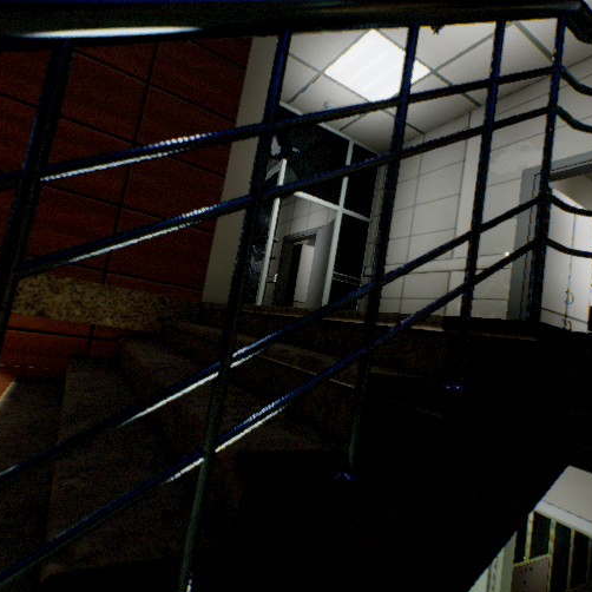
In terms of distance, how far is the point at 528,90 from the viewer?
14.8 feet

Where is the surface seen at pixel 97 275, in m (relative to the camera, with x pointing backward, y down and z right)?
(-2.79, -0.15, -1.45)

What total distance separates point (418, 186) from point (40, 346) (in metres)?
5.27

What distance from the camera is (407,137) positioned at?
6.09m

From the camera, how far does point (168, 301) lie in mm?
3011

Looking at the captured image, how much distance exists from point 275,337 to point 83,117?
2.95 meters

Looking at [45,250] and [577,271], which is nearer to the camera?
[45,250]

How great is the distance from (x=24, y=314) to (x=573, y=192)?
755 centimetres

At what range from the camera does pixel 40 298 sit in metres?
2.60

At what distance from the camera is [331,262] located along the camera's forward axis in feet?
20.4

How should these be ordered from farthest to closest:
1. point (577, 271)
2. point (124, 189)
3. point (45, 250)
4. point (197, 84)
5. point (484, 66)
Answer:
1. point (577, 271)
2. point (484, 66)
3. point (197, 84)
4. point (124, 189)
5. point (45, 250)

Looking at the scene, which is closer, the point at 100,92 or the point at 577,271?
the point at 100,92

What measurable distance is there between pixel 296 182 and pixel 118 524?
0.72 metres

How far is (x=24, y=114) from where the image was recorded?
8.44 ft

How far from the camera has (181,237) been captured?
3087mm

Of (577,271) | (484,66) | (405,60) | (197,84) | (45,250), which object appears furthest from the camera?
(577,271)

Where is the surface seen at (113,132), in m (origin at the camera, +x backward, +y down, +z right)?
(-2.84, -1.22, -1.36)

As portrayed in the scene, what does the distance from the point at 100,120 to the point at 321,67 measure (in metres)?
3.18

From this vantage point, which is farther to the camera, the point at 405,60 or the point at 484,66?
the point at 484,66

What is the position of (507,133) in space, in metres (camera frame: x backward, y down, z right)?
(-4.66, -2.03, 2.66)

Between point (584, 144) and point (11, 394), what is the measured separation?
5335mm

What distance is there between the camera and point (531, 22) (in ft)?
12.1

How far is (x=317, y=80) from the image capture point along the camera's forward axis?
201 inches
